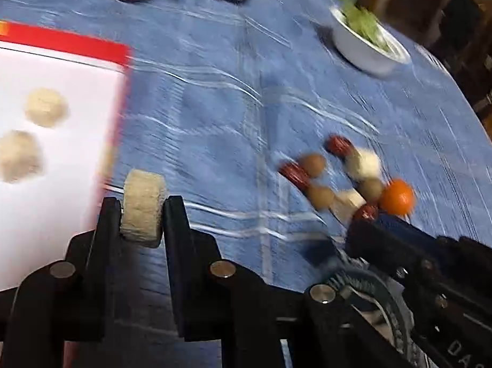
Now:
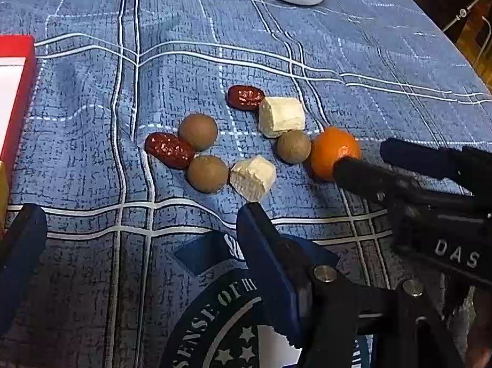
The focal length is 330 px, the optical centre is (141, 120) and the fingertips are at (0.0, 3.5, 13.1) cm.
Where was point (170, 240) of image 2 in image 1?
[299, 243]
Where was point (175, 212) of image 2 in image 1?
[304, 223]
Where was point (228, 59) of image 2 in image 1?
[325, 112]
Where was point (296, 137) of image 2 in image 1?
[375, 182]
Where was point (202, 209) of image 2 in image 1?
[323, 223]
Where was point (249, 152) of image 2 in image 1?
[341, 187]
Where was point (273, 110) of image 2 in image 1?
[361, 159]
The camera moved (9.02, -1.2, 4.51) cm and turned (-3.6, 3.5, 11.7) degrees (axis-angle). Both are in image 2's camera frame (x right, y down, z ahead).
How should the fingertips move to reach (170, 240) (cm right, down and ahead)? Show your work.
Match in image 1: (299, 243)
Lens distortion: too large to triangulate
Depth by eye ≈ 15.1 cm
Right of the camera ≈ 1.4 cm
Down from the camera ≈ 5.8 cm
Offset = (right, down, depth) - fingertips = (1.4, 5.8, 15.1) - (0.0, 3.5, 13.1) = (1.4, 2.3, 2.0) cm
Is that point where the fingertips would close? no
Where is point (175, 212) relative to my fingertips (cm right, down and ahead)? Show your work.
Match in image 1: (304, 223)
Lens distortion: too large to triangulate
Depth by eye ≈ 16.2 cm
Right of the camera = (x - centre x) · depth / focal length = (175 - 141) · 16.2 / 330 = 1.7 cm
Down from the camera = (y - centre y) · depth / focal length = (212 - 120) · 16.2 / 330 = 4.5 cm
Offset = (right, down, depth) - fingertips = (1.7, 4.5, 16.2) - (0.0, 3.5, 13.1) = (1.7, 1.0, 3.1) cm
Is that point where the fingertips would close? no
